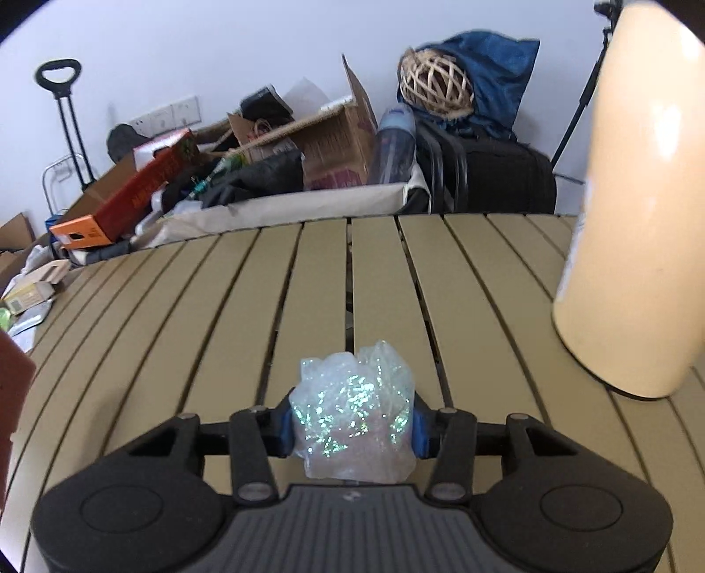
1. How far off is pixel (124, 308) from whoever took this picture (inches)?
12.3 in.
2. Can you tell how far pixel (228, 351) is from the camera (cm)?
That's 24.2 cm.
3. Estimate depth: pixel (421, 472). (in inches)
Approximately 5.7 in.
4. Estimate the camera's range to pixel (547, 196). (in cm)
About 56.8 cm from the camera.
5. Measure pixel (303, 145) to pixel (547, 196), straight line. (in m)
About 0.499 m.
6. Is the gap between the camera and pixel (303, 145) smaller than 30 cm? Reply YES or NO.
NO
